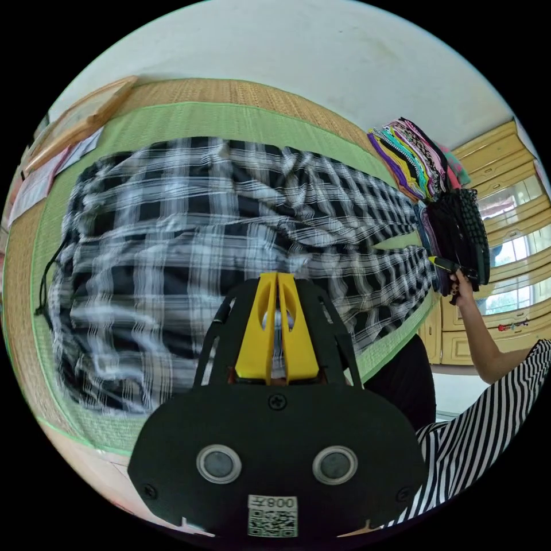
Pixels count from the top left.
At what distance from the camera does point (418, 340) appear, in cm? About 35.2 cm
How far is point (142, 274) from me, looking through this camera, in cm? About 14.9 cm
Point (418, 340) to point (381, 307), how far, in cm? About 25.5 cm
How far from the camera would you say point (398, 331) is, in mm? About 310 mm
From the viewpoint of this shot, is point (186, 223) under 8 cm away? No
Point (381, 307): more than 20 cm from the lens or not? Yes
